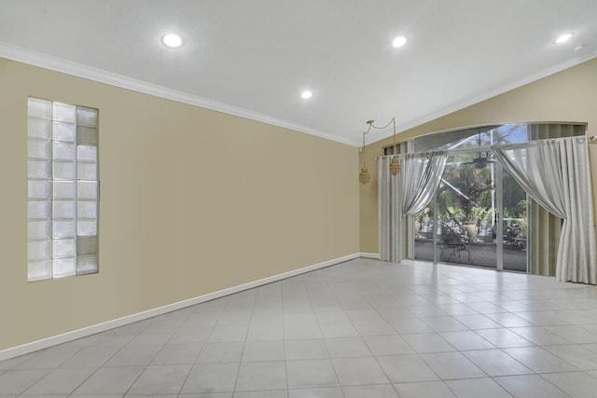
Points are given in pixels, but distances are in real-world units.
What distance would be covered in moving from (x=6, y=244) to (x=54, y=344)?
1017 millimetres

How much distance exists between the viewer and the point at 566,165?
15.6 feet

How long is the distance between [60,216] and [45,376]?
1401 millimetres

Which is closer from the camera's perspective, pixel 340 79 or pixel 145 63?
pixel 145 63

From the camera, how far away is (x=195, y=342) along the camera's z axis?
9.00 ft

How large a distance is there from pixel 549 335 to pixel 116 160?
4.80 m

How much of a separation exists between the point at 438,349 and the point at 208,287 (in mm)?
2809

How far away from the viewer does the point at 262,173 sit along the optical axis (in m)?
4.63

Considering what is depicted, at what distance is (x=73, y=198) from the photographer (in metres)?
2.91

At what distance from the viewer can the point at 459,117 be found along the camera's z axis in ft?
18.5

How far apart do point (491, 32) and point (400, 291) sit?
11.9ft

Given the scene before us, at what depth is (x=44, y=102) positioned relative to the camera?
2.76 meters

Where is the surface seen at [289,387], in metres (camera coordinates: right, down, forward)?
(-0.06, 1.35, 2.07)

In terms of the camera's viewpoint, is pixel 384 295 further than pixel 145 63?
Yes

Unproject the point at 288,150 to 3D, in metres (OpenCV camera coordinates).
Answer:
(-0.17, -0.85, 5.09)

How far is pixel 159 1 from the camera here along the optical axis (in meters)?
2.38

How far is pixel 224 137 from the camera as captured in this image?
4.10 m

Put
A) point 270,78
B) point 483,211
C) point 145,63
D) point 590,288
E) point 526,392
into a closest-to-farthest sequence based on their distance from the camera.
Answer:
1. point 526,392
2. point 145,63
3. point 270,78
4. point 590,288
5. point 483,211

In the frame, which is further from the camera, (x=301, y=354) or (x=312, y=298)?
(x=312, y=298)

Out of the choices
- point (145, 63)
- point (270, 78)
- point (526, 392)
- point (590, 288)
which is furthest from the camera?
point (590, 288)

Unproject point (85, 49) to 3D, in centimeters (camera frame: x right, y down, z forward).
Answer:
(-200, -140, 271)

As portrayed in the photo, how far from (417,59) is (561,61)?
2785mm

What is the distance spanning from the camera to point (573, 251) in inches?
185
